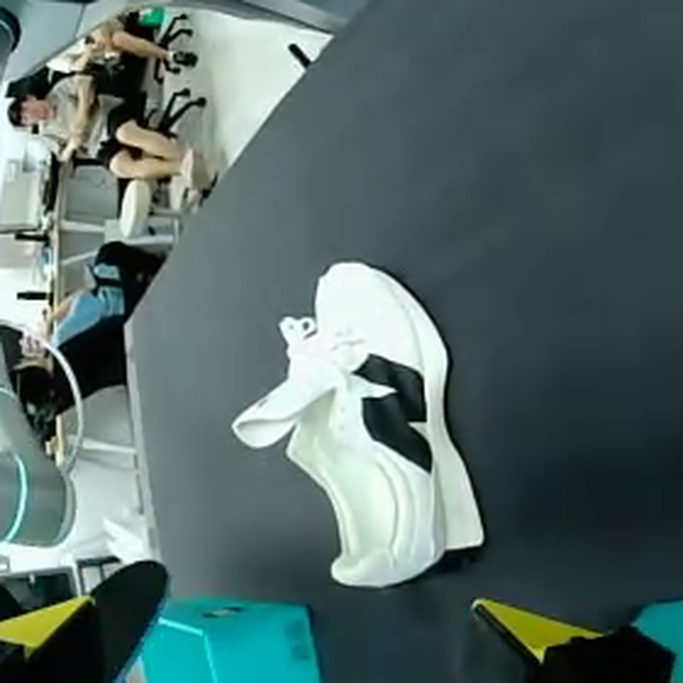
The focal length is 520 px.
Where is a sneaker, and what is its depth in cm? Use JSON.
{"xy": [362, 450], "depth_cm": 37.6}
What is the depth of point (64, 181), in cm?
295.1
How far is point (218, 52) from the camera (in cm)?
257.5
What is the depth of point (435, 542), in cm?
37.2
